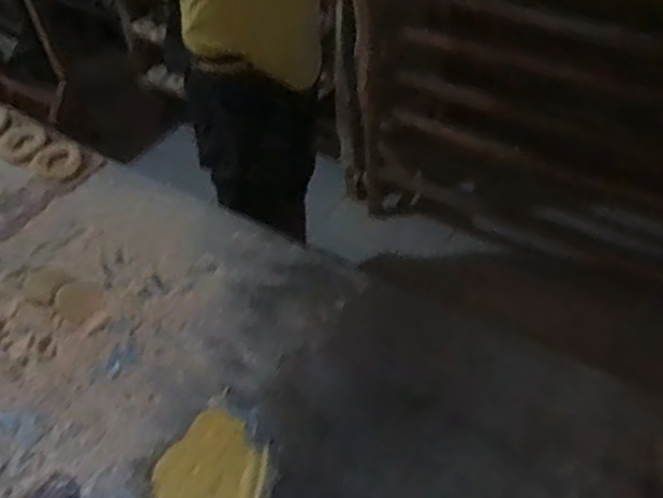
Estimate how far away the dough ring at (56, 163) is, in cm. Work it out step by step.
Edge pixels: (30, 162), (83, 162)
Real size ≈ 8.1 cm
Size in pixels = 83 - 30 = 53 px
Focal length ≈ 660 px
Depth = focal length × real size / size in pixels = 660 × 8.1 / 53 = 100.9 cm
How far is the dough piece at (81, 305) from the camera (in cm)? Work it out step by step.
Edge pixels: (53, 302), (103, 302)
Real size ≈ 6.3 cm
Size in pixels = 103 - 53 = 50 px
Depth = focal length × real size / size in pixels = 660 × 6.3 / 50 = 83.2 cm
